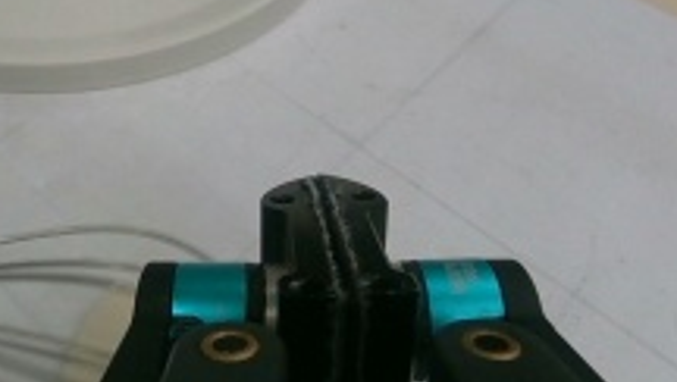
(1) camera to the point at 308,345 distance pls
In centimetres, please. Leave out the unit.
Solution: 7.9
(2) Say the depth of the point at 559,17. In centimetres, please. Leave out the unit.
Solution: 25.7
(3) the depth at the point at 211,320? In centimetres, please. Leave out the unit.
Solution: 8.1
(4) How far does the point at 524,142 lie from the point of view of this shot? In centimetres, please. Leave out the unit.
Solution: 21.8
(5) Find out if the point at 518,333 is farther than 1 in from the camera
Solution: yes
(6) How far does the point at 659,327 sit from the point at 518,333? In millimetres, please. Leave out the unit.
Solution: 131
